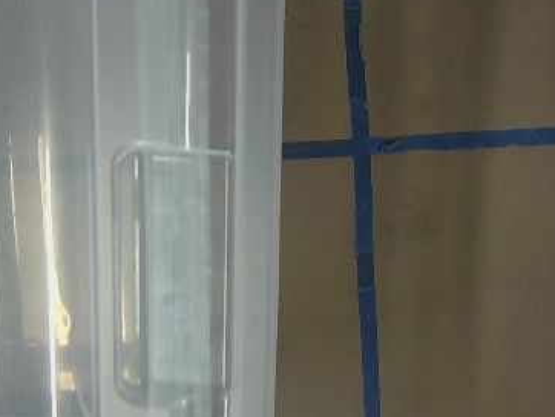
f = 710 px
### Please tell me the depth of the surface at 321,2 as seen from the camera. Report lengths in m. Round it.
About 0.37 m.

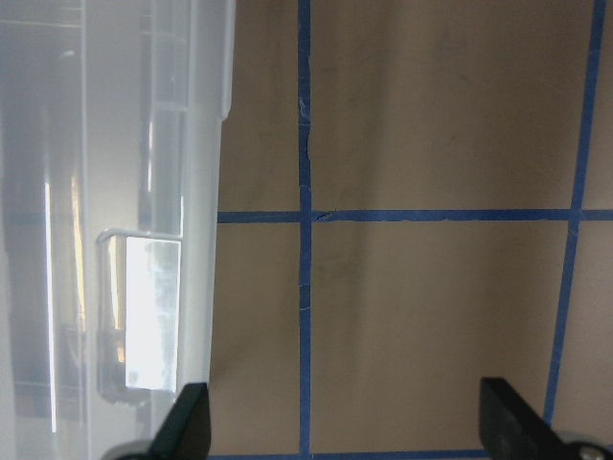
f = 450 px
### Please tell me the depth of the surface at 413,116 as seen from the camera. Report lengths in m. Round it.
About 0.37 m.

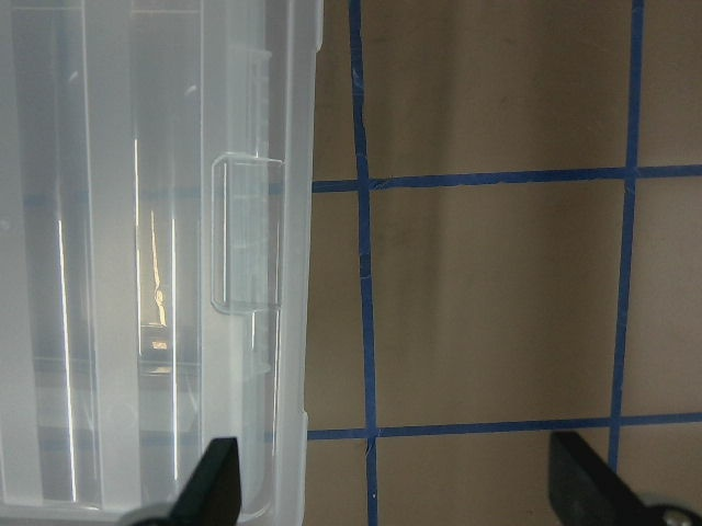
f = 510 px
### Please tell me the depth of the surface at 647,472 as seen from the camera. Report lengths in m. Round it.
About 0.51 m.

